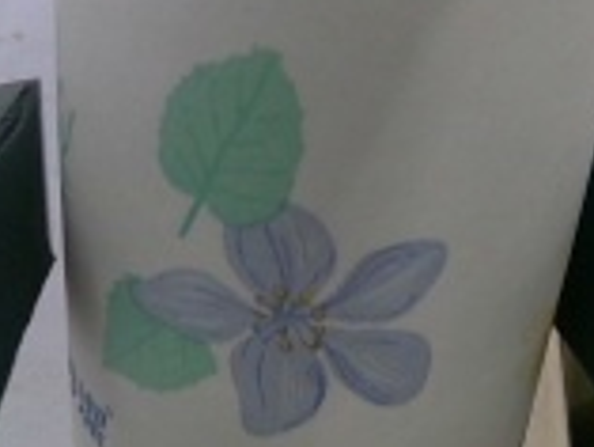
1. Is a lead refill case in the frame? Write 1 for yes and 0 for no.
0
2. Where in the image do you see the cup, and how far from the camera (in mm)?
(x=331, y=191), 62mm
